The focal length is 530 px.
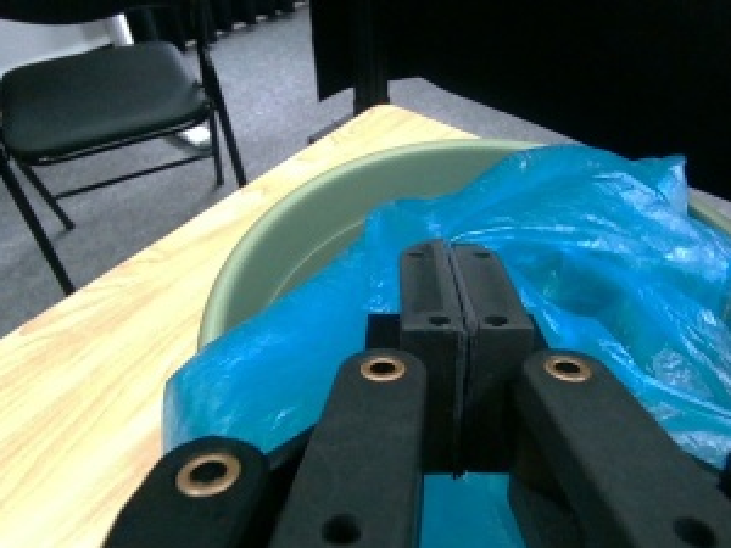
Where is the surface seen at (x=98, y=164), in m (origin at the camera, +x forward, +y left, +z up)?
(1.675, 0.822, 0.340)

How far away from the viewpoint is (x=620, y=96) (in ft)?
3.70

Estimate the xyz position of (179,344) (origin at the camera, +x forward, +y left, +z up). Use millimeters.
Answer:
(427, 146, -56)

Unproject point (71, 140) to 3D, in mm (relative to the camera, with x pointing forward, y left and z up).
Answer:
(994, 536, 246)

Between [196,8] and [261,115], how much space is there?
3.040ft

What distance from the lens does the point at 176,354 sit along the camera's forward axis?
16.49 inches

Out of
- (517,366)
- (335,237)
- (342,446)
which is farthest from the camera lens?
(335,237)

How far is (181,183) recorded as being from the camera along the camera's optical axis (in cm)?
160.3

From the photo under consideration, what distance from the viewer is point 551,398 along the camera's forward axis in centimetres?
6.7

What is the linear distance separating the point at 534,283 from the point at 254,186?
47.8 centimetres

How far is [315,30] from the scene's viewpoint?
1.45 m

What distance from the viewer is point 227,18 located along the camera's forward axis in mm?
2301

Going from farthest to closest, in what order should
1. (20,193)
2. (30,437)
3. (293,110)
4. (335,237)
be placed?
(293,110), (20,193), (30,437), (335,237)

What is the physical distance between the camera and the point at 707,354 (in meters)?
0.11

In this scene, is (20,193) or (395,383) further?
(20,193)

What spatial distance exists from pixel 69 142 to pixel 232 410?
1.06 metres

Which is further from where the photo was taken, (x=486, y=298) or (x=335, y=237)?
(x=335, y=237)

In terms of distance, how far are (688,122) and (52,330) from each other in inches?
45.03

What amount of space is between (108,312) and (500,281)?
16.96 inches

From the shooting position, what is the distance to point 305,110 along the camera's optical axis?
1.89 metres

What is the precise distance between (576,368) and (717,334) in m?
0.07

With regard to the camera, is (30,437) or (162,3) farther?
(162,3)

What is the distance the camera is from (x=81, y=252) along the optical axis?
1412mm
